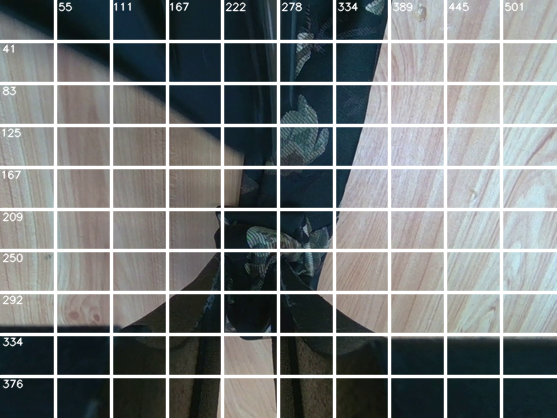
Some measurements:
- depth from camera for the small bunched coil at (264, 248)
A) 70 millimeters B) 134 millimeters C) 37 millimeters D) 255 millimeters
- B
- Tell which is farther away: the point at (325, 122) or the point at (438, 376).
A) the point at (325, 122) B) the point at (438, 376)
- A
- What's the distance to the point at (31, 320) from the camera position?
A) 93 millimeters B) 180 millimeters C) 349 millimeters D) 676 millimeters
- B
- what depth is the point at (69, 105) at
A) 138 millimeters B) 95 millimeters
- A
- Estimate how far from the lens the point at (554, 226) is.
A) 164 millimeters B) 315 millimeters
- A
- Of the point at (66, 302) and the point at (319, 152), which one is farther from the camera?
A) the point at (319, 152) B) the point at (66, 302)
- B
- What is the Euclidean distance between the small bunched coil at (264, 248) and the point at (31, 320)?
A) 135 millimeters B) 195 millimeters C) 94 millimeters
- A
